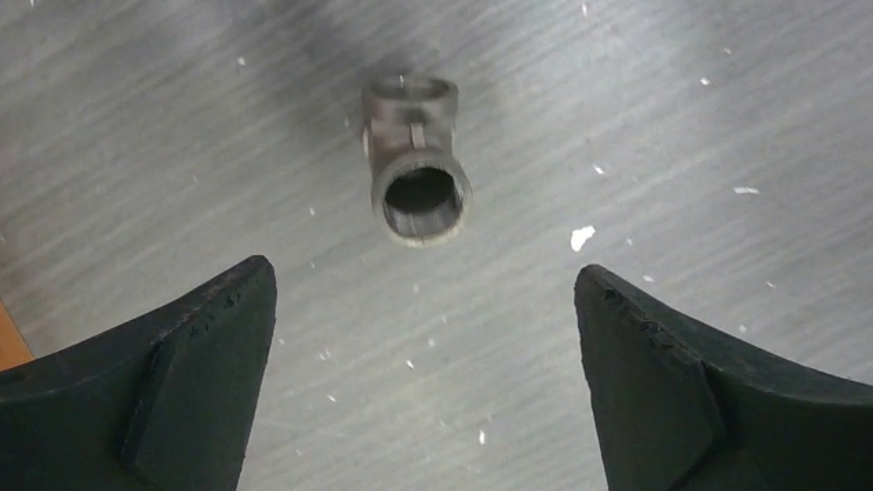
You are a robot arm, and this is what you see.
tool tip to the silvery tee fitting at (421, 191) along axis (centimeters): 2.2
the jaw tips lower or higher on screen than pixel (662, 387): higher
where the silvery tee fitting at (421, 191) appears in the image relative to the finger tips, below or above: above
